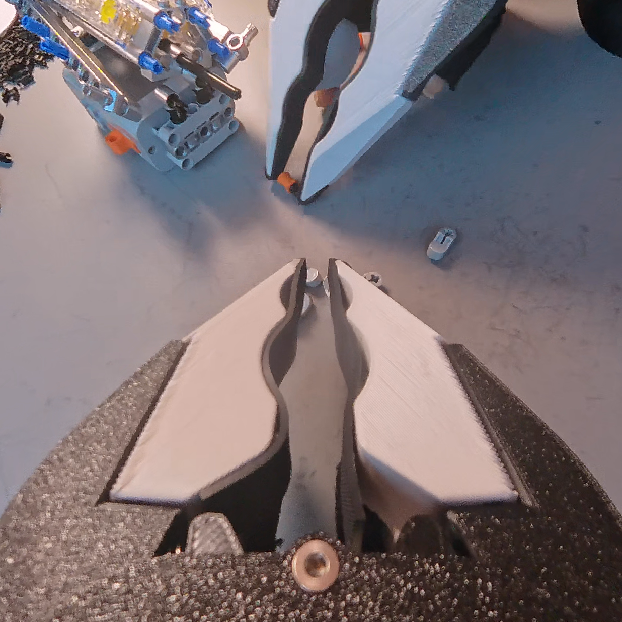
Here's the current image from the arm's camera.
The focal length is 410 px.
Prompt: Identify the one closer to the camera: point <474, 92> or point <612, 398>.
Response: point <612, 398>

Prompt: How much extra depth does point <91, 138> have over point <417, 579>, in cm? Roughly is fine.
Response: 18

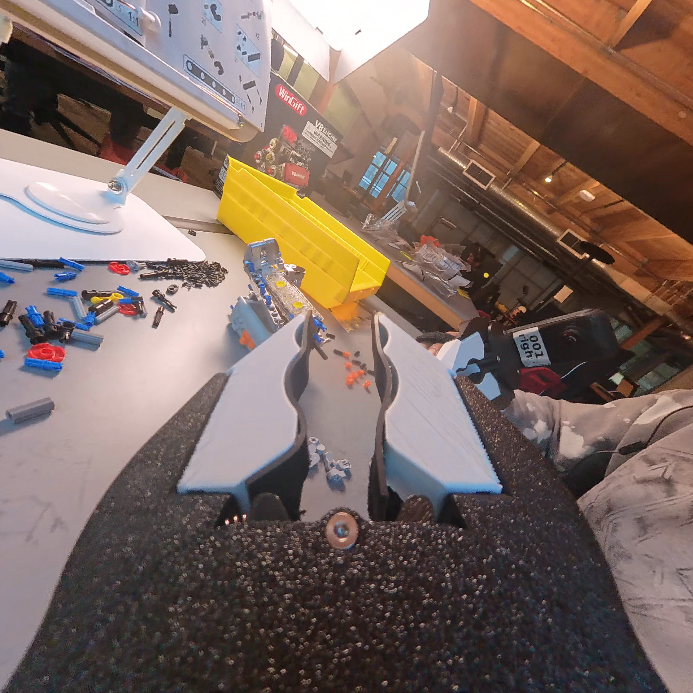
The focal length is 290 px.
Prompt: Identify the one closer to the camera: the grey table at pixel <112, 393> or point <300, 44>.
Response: grey table at pixel <112, 393>

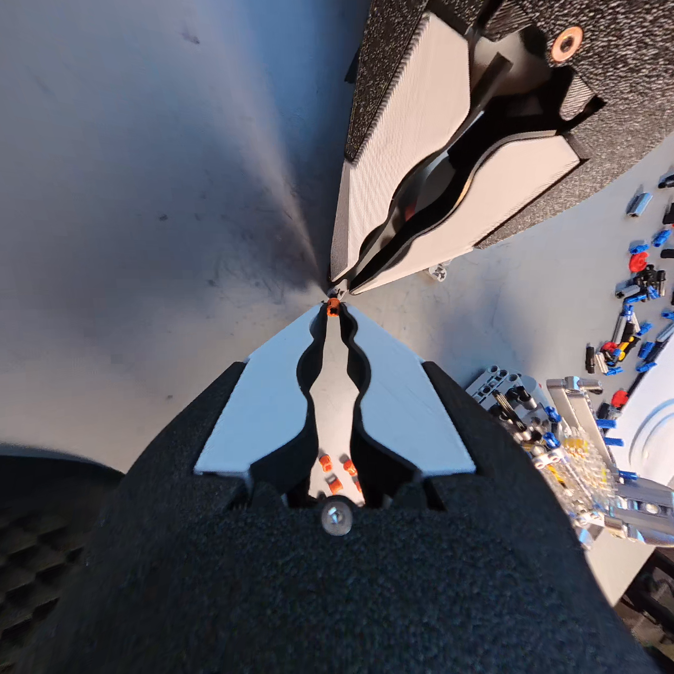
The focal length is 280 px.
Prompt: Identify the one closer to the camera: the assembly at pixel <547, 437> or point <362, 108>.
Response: point <362, 108>

